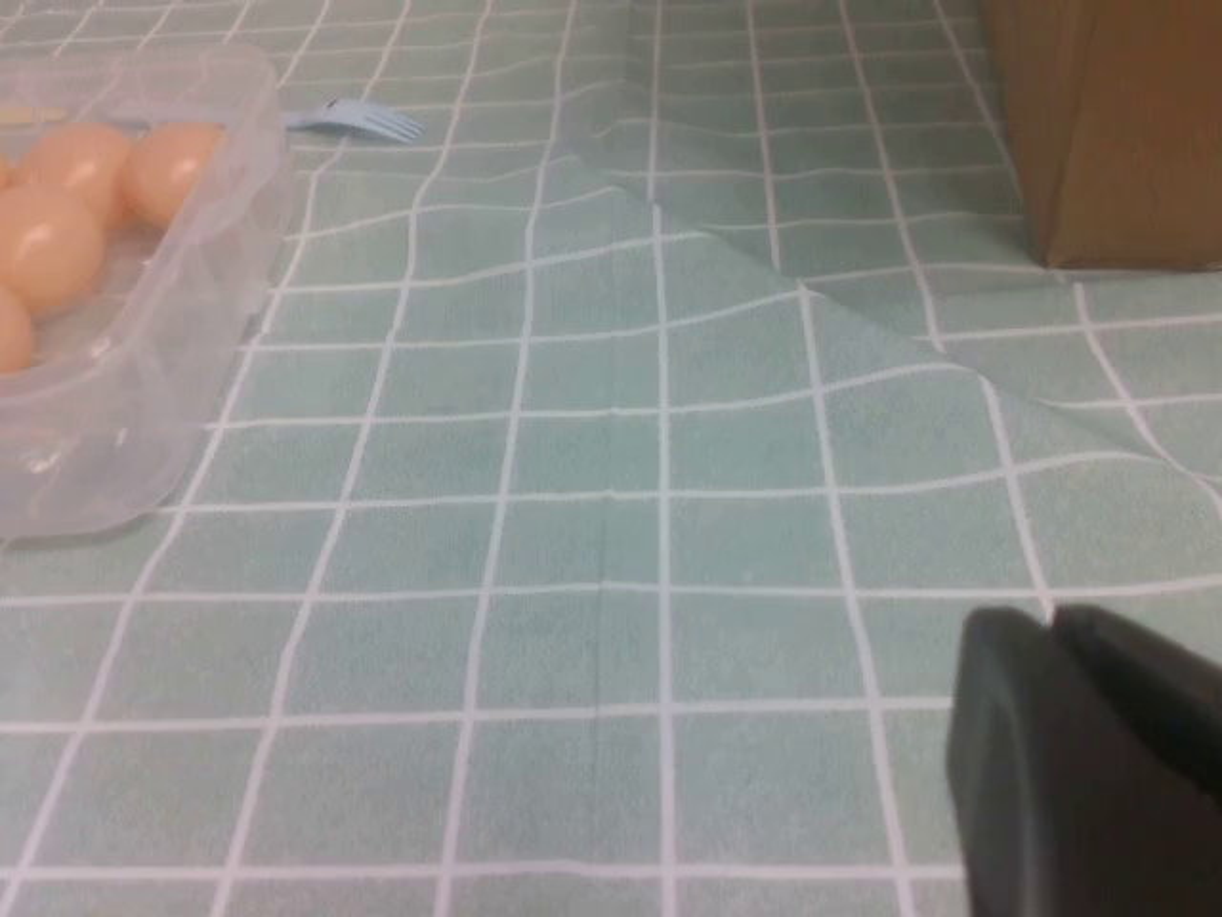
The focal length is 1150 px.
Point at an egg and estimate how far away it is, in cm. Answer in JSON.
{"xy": [163, 170], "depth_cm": 44.0}
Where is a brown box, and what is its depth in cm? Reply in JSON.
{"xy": [1114, 81], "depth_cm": 35.9}
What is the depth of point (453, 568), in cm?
31.8
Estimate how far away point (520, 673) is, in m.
0.29
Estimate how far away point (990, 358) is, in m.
0.37
